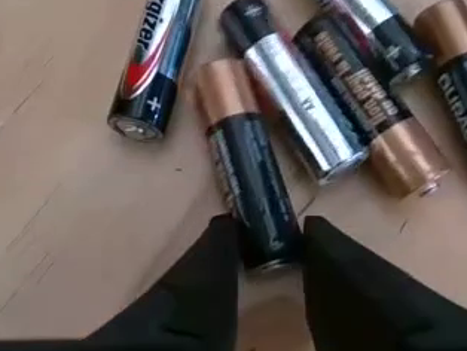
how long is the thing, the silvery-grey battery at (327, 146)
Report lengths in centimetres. around 4.6 cm
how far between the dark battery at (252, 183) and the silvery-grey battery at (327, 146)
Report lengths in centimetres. Looks like 1.8 cm.
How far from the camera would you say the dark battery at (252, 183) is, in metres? 0.098 m or so.
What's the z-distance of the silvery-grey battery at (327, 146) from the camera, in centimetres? That's 10.0 cm.
